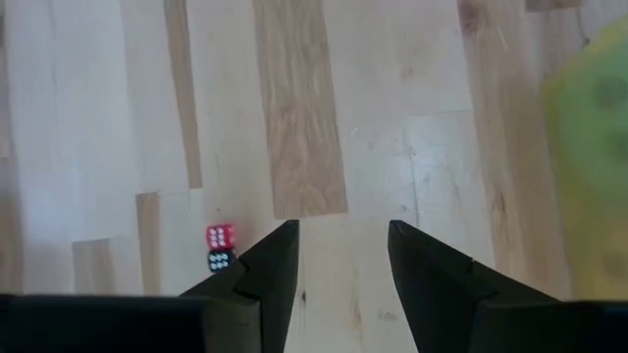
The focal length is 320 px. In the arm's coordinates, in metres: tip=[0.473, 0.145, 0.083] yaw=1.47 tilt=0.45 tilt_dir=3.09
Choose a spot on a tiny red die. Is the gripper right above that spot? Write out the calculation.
Tiny red die: pixel (221, 231)
Going straight down, the gripper lands at: (337, 222)
Error right in the picture ≈ -0.069 m
Error up in the picture ≈ -0.005 m
Picture right, in the arm's axes = (cos(yaw), sin(yaw)) = (cos(1.47), sin(1.47)) = (0.101, 0.995)
Picture up, in the arm's axes = (-sin(yaw), cos(yaw)) = (-0.995, 0.101)
Move = error right × picture right + error up × picture up = -0.069 × (0.101, 0.995) + (-0.005) × (-0.995, 0.101) = (-0.002, -0.069) m
Target = tip + move = (0.473, 0.145) + (-0.002, -0.069) = (0.471, 0.076) m
Distance to move = √((-0.002)² + (-0.069)²) = 0.069 m
Lined up (within 0.02 m)? 0.069 ≥ 0.02, so no
